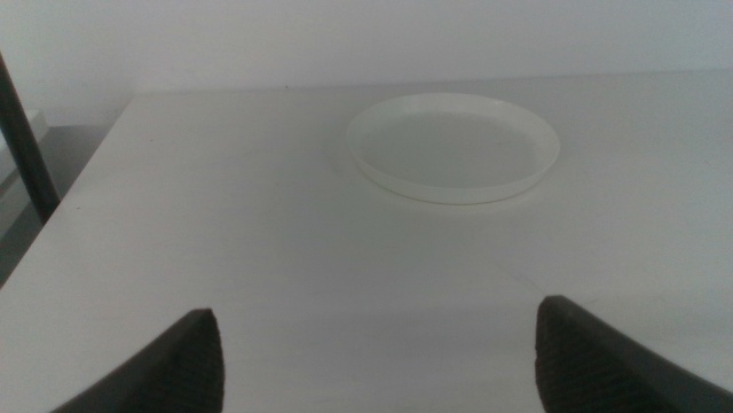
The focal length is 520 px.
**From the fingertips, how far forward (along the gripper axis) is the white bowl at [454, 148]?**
about 0.363 meters

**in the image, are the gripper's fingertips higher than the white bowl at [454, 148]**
no

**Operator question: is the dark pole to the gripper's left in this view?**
yes

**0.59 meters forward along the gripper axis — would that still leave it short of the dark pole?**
no

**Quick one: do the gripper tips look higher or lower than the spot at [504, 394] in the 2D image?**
higher

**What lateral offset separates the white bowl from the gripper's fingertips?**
right by 0.078 meters

